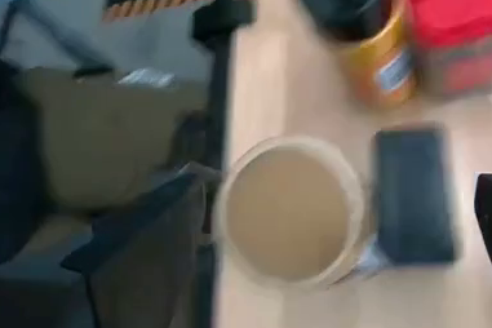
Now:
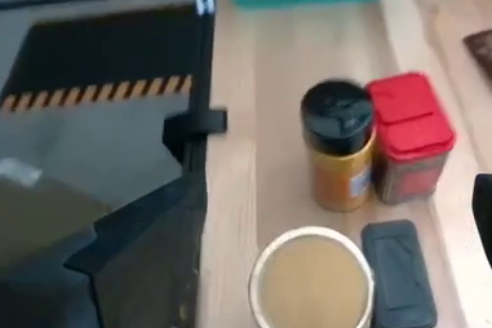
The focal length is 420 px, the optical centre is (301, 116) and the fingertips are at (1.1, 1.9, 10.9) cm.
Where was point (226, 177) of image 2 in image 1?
[253, 76]
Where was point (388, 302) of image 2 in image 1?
[394, 228]
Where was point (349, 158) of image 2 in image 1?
[367, 43]
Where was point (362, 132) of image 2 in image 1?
[375, 8]
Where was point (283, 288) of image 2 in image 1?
[246, 215]
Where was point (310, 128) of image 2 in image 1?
[312, 8]
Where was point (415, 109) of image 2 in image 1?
out of view
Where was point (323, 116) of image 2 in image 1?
out of view
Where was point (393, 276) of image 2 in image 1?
[405, 195]
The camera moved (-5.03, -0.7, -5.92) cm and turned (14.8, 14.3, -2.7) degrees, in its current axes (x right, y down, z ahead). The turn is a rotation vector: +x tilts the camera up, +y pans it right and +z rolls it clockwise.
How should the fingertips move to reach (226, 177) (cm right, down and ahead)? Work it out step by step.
Same point in image 1: (253, 76)
Lens distortion: small
Without the rotation = (253, 76) rotated by (-14.8, -14.3, 2.7) degrees = (139, 182)
Shift in x = 139 - 226 = -87 px
Pixels from centre = 139 - 301 = -162 px
Depth = (focal length * move right - pixels from centre * move ahead) / shift = (420 * (-5.03) - (-162) * (-5.92)) / (-87) = (-2112.6 - 959.04) / (-87) = -3071.64 / (-87) = 35.3 cm
Right of the camera = (x - centre x) * depth / focal length = (226 - 301) * 35.3 / 420 = -6.3 cm
Down from the camera = (y - centre y) * depth / focal length = (177 - 116) * 35.3 / 420 = 5.1 cm
From the fingertips = (right, down, depth) - fingertips = (-6.3, 5.1, 35.3) - (1.1, 1.9, 10.9) = (-7.4, 3.2, 24.4) cm
If I closed now, would that point be between the fingertips? no
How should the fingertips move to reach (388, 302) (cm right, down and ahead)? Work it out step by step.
Same point in image 1: (394, 228)
Lens distortion: small
Without the rotation = (394, 228) rotated by (-14.8, -14.3, 2.7) degrees = (283, 354)
Shift in x = 283 - 388 = -105 px
Pixels from centre = 283 - 301 = -18 px
Depth = (focal length * move right - pixels from centre * move ahead) / shift = (420 * (-5.03) - (-18) * (-5.92)) / (-105) = (-2112.6 - 106.56) / (-105) = -2219.16 / (-105) = 21.1 cm
Right of the camera = (x - centre x) * depth / focal length = (388 - 301) * 21.1 / 420 = 4.4 cm
Down from the camera = (y - centre y) * depth / focal length = (302 - 116) * 21.1 / 420 = 9.3 cm
From the fingertips = (right, down, depth) - fingertips = (4.4, 9.3, 21.1) - (1.1, 1.9, 10.9) = (3.3, 7.4, 10.2) cm
If I closed now, would that point be between the fingertips? no
